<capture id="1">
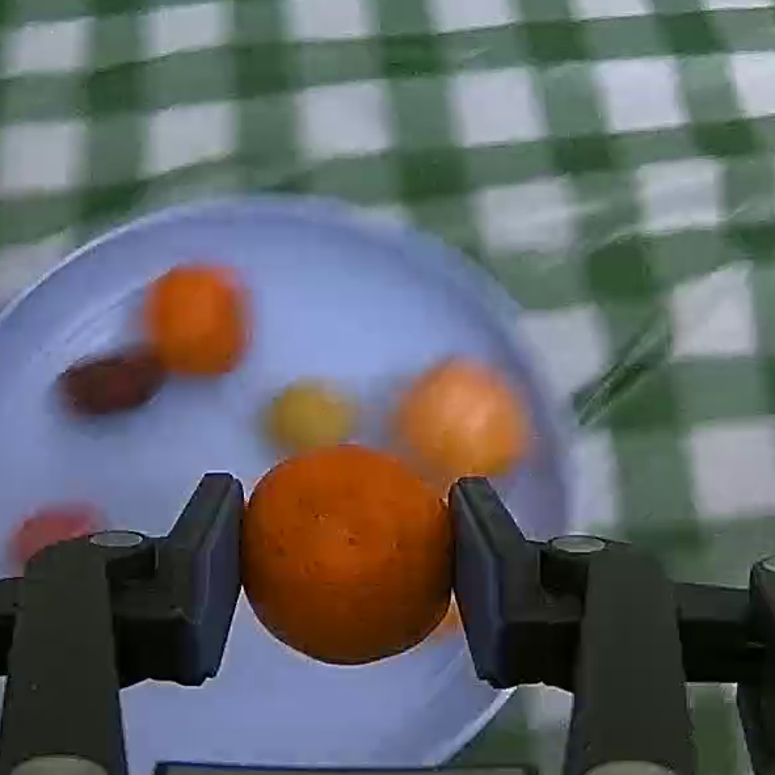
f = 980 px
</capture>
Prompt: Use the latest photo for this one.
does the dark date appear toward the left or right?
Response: Left.

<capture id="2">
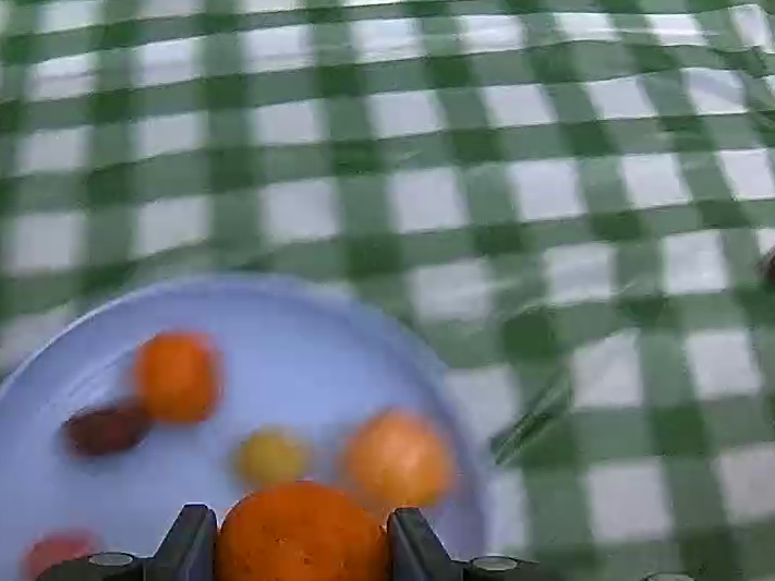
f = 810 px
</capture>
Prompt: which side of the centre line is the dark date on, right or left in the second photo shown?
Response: Left.

